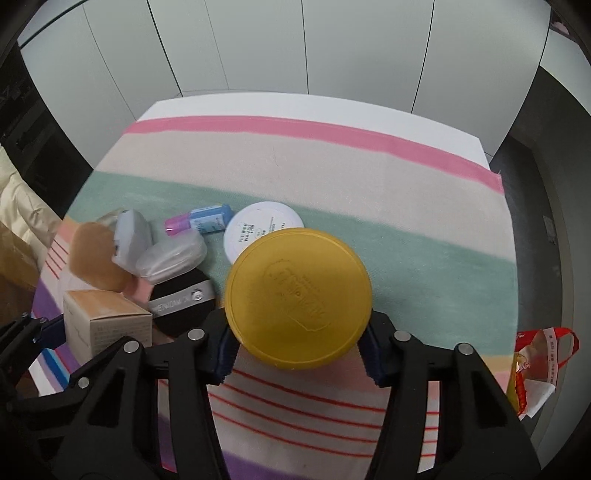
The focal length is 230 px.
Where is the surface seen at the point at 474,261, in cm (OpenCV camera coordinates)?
(14.1, 2.2, 13.8)

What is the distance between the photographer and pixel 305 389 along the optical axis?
11.4 cm

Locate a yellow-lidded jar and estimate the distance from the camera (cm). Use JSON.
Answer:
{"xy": [298, 292], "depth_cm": 8.4}

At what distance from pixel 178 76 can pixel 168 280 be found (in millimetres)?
1483

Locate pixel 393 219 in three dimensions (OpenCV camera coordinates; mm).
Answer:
(74, -10, 162)

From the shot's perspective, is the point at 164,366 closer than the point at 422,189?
Yes

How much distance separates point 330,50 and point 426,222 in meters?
0.87

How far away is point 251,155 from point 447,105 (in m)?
0.88

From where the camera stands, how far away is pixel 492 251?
14.0 centimetres

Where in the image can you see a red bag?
(536, 369)

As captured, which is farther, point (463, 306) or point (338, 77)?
point (338, 77)

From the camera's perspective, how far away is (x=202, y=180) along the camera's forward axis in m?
0.20

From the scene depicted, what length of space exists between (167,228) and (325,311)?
143 millimetres

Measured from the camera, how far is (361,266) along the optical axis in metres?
0.09

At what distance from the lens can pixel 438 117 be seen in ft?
2.33

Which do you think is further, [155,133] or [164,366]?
[155,133]

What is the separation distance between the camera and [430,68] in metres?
0.55

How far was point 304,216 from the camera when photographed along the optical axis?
0.554 ft

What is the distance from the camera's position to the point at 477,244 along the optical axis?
144 mm
